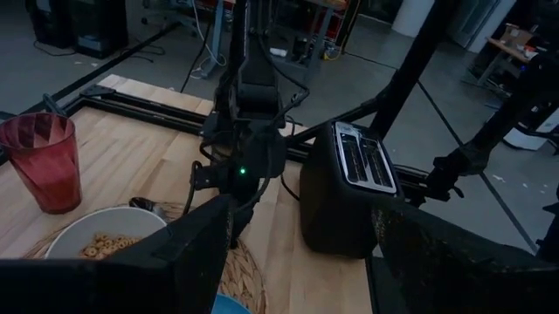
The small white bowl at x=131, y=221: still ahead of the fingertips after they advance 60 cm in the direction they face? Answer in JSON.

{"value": false}

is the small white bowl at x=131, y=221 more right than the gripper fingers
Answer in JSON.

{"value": false}

